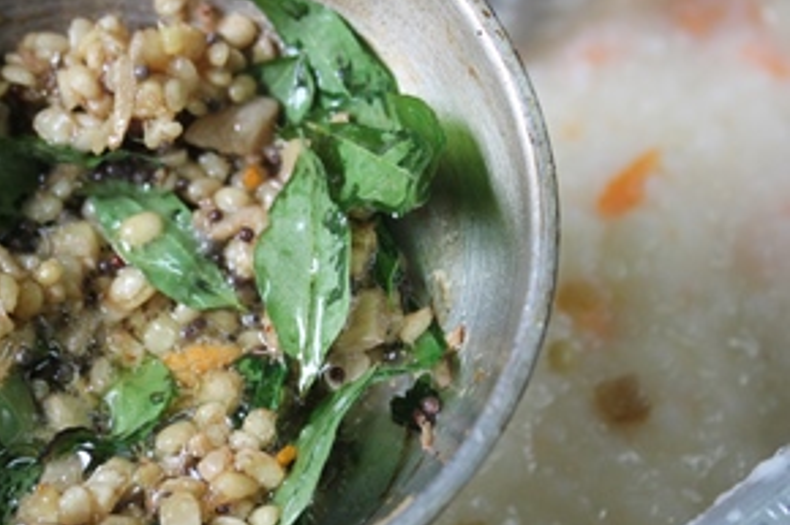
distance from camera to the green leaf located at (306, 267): 34 centimetres
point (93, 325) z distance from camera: 35 centimetres
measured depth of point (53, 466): 34 centimetres
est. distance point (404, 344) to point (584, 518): 5 centimetres
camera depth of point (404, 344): 35 centimetres
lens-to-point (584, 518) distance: 38 centimetres
